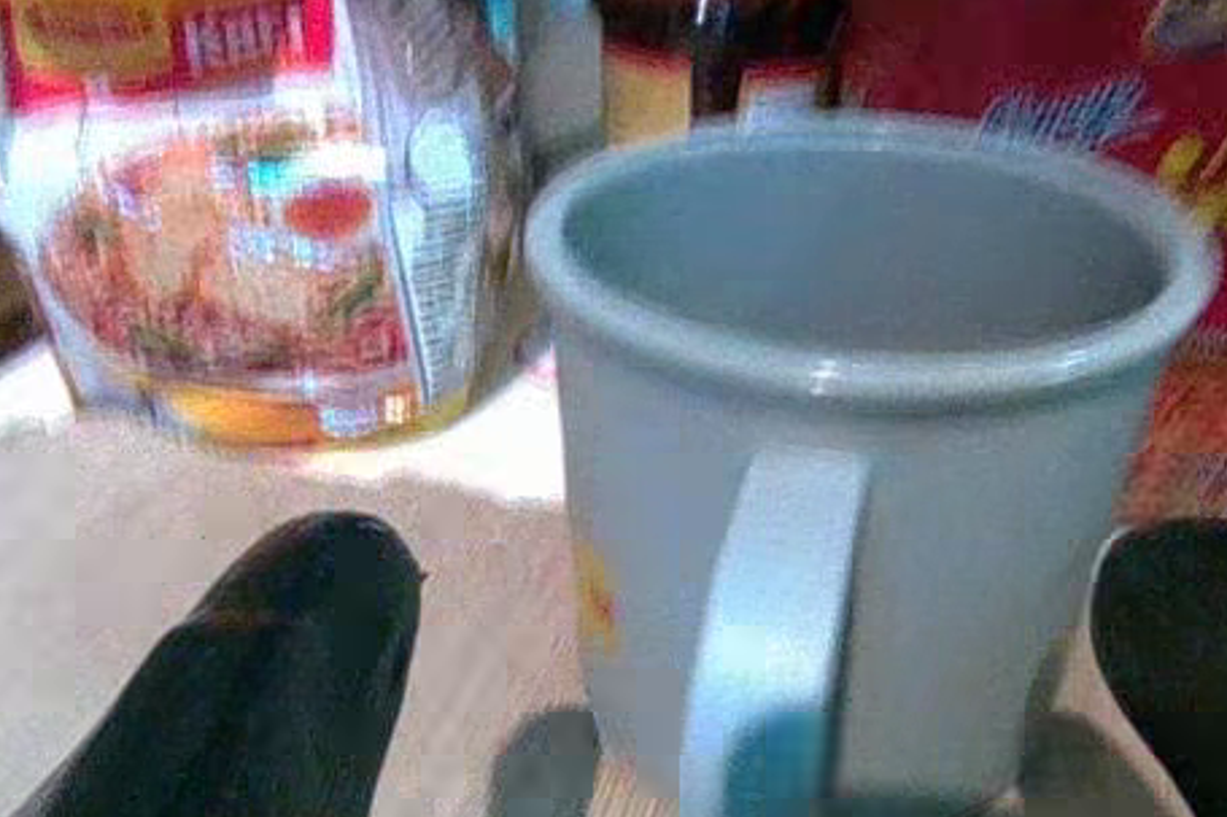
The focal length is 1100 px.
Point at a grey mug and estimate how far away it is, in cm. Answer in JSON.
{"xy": [858, 470], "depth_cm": 10.5}
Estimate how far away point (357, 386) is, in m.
0.227
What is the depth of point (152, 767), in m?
0.061
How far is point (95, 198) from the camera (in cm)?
21.1
